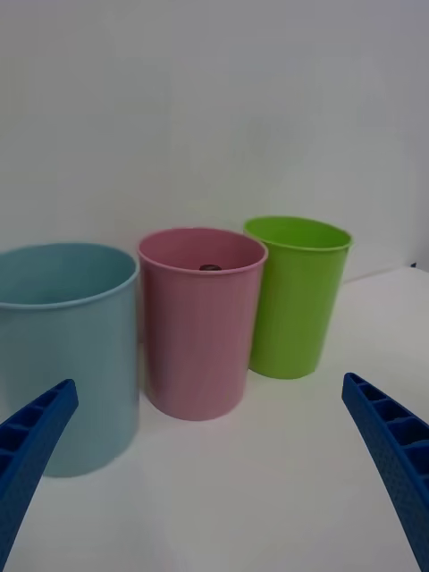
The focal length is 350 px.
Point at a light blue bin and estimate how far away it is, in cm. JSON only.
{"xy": [67, 358], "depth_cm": 31.9}
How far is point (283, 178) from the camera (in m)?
0.635
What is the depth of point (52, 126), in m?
0.418
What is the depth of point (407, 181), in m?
0.841
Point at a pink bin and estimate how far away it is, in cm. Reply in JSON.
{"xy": [201, 334], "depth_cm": 41.0}
